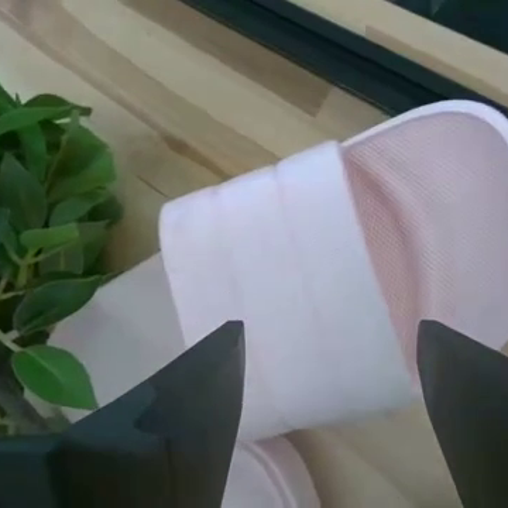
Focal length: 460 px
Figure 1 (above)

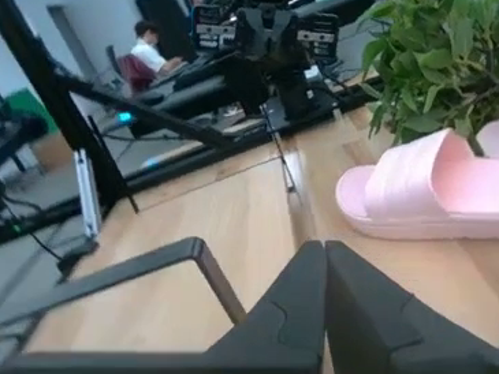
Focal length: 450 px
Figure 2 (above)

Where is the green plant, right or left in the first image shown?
Left.
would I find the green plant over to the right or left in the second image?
Right.
